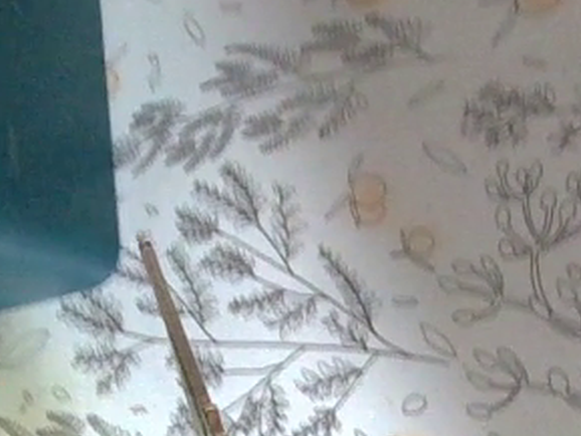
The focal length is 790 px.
Estimate the distance between the camera and point x=360, y=79. (in cm)
About 22.3 centimeters.
depth from camera for point x=147, y=298
(in cm)
About 23.6 centimeters.
So how far away from us is point x=183, y=93 in this picture (cm)?
About 24.5 centimeters.
